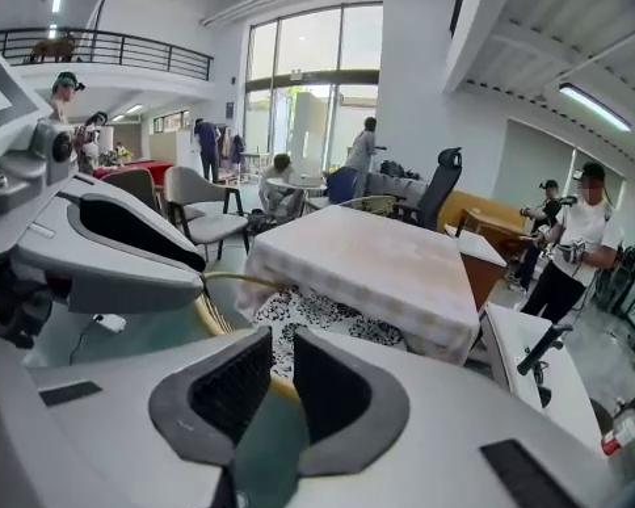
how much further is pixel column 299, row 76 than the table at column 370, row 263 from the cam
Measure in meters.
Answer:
2.86
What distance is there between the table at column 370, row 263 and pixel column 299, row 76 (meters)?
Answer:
4.90
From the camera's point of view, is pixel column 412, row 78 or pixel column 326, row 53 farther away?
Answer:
pixel column 326, row 53
